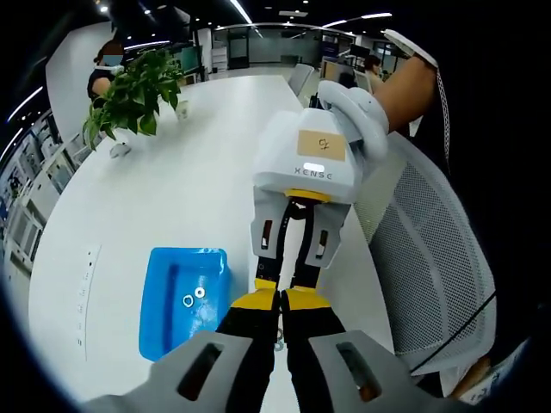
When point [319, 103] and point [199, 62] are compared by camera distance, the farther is point [199, 62].
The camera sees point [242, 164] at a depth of 0.425 m.
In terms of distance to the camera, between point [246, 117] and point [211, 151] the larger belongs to point [246, 117].
